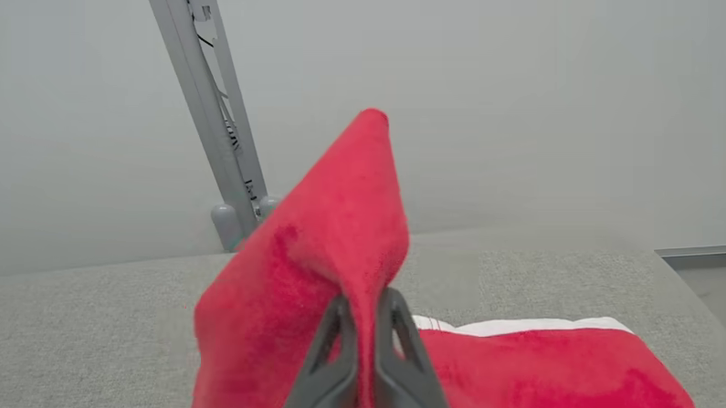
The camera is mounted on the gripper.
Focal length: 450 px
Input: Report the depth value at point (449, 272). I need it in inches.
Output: Roughly 15in.
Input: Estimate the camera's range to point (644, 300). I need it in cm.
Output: Roughly 33cm.
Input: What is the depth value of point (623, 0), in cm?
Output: Roughly 46cm.
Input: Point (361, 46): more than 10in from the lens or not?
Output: Yep.
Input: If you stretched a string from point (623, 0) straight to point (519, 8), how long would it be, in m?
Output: Roughly 0.10m.
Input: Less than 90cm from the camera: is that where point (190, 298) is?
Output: Yep.
